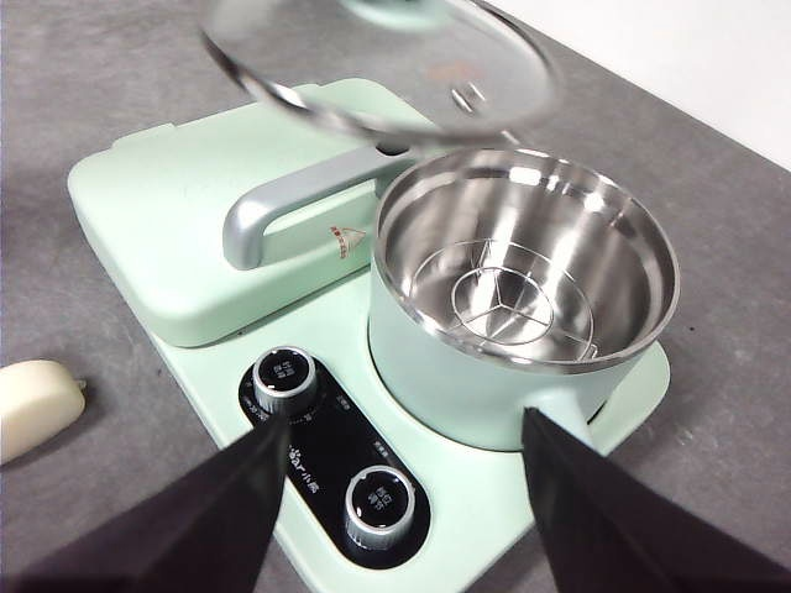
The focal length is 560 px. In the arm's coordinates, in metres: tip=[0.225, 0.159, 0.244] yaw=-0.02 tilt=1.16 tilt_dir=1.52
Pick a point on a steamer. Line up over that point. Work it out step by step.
Steamer: at (446, 394)
Where the gripper would land: below the image
Error right in the image ≈ 0.030 m
Error up in the image ≈ 0.093 m
Image right, in the arm's axes = (cos(yaw), sin(yaw)) = (cos(-0.02), sin(-0.02)) = (1.000, -0.020)
Image up, in the arm's axes = (-sin(yaw), cos(yaw)) = (0.020, 1.000)
Move = error right * image right + error up * image up = 0.030 * (1.000, -0.020) + 0.093 * (0.020, 1.000) = (0.032, 0.092) m
New position = tip + move = (0.225, 0.159) + (0.032, 0.092) = (0.257, 0.251) m
Distance to move = sqrt(0.032^2 + 0.092^2) = 0.097 m
Lined up before moving (within 0.02 m)? 0.097 >= 0.02, so no
